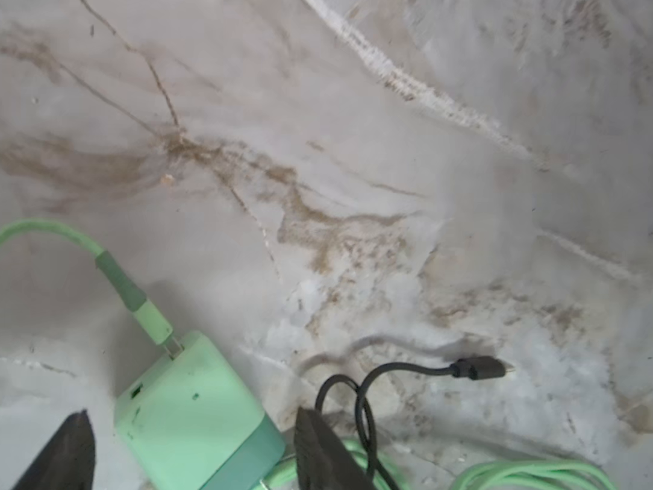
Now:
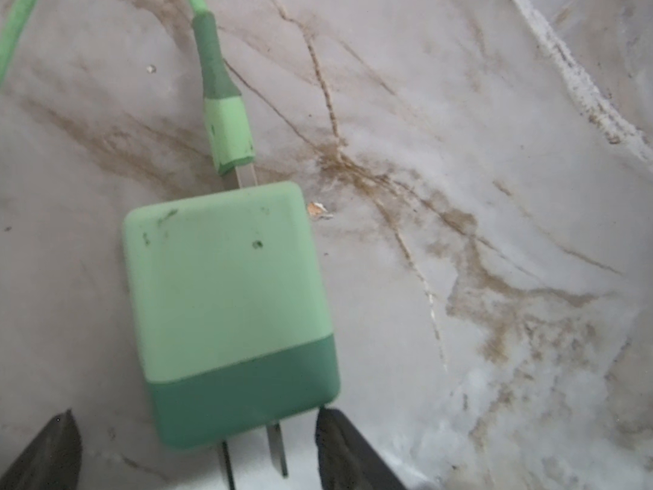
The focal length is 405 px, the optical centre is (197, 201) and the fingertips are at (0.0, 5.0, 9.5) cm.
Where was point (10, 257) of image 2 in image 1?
out of view
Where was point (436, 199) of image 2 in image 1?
[261, 160]
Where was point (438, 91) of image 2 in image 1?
[255, 83]
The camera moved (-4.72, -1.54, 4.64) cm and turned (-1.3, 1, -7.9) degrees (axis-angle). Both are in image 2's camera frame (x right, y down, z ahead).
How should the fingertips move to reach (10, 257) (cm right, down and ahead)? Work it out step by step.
Match in image 1: out of view, so can't triangulate
Depth ~ 9.5 cm
Right of the camera = (x - centre x) * depth / focal length = (10 - 197) * 9.5 / 405 = -4.4 cm
Down from the camera = (y - centre y) * depth / focal length = (257 - 201) * 9.5 / 405 = 1.3 cm
From the fingertips = (right, down, depth) - fingertips = (-4.4, 1.3, 9.5) - (0.0, 5.0, 9.5) = (-4.4, -3.7, 0.0) cm
Between the fingers? no
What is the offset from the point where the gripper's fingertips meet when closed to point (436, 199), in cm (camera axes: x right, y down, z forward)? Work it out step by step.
Match in image 1: (261, 160)
Lens distortion: small
Corrected for the turn = (261, 160) rotated by (1.3, -1, 7.9) degrees = (260, 160)
Parallax in x = 260 - 436 = -176 px
Pixels from centre = 260 - 197 = 63 px
Depth = (focal length * move right - pixels from centre * move ahead) / parallax = (405 * (-4.72) - 63 * 4.64) / (-176) = (-1911.6 - 292.32) / (-176) = -2203.92 / (-176) = 12.5 cm
Right of the camera = (x - centre x) * depth / focal length = (436 - 197) * 12.5 / 405 = 7.4 cm
Down from the camera = (y - centre y) * depth / focal length = (199 - 201) * 12.5 / 405 = -0.1 cm
From the fingertips = (right, down, depth) - fingertips = (7.4, -0.1, 12.5) - (0.0, 5.0, 9.5) = (7.4, -5.1, 3.0) cm
Between the fingers? no
